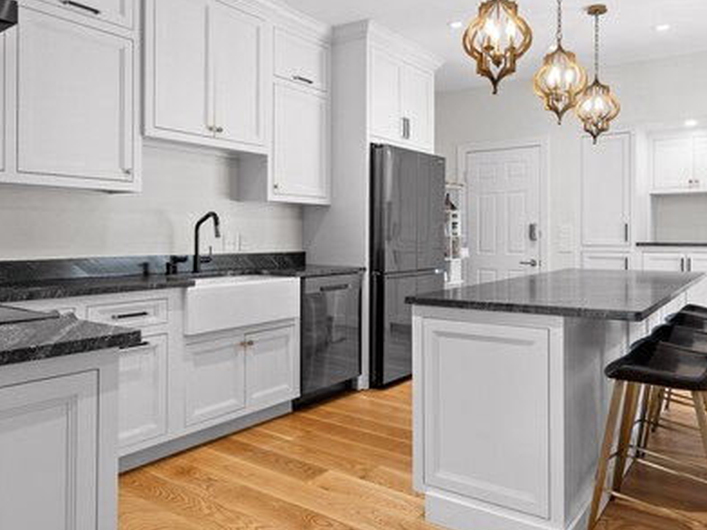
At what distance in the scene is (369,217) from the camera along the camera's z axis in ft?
14.4

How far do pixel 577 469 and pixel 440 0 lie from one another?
3.01 m

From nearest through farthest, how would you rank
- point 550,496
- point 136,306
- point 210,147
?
1. point 550,496
2. point 136,306
3. point 210,147

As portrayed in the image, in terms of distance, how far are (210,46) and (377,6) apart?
1182 mm

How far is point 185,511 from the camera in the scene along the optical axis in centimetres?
262

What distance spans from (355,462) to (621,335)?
1.41 m

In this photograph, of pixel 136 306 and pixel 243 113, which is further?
pixel 243 113

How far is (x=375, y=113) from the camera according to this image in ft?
14.7

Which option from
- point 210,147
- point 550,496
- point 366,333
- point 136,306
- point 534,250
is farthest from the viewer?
point 534,250

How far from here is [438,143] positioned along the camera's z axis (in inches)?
257

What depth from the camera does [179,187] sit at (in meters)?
3.90

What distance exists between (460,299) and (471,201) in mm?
4208

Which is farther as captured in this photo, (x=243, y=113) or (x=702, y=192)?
(x=702, y=192)

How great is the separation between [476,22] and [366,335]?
247 centimetres

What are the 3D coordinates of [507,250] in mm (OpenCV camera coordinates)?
(1537, -150, 6104)

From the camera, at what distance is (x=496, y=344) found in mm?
2218

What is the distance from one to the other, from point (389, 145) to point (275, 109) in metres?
0.89

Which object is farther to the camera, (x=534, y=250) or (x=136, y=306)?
(x=534, y=250)

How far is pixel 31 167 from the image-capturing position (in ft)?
9.40

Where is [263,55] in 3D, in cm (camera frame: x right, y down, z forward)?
(-58, -135, 396)

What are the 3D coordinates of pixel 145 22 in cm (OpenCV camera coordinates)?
(-109, -128, 328)

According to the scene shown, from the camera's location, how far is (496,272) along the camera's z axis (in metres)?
6.24

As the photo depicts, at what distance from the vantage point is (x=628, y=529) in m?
2.35
